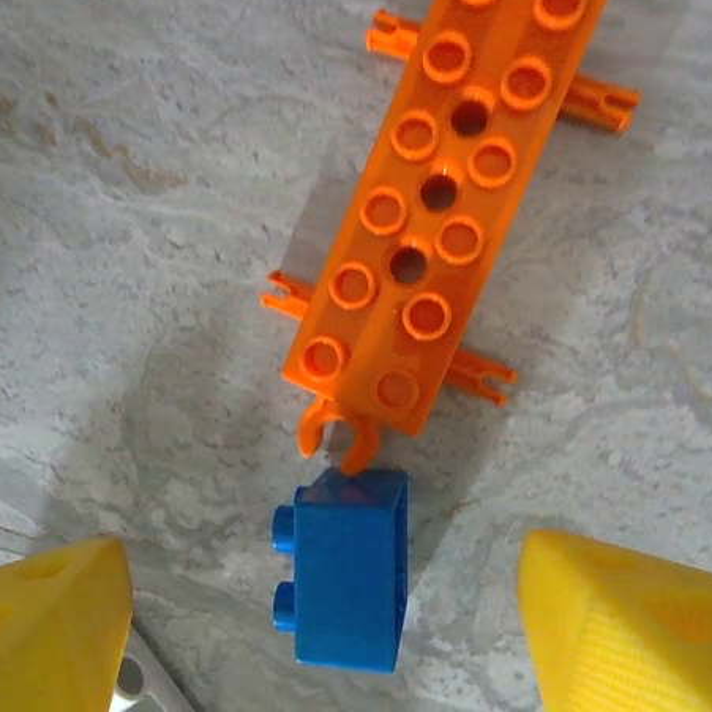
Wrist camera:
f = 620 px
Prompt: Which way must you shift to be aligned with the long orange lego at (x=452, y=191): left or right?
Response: right

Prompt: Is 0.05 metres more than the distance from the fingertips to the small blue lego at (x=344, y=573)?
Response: yes

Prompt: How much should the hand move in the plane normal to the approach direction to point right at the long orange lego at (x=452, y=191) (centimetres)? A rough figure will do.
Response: right by 3 centimetres, up by 4 centimetres

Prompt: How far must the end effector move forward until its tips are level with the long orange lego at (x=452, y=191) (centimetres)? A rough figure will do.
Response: 6 centimetres

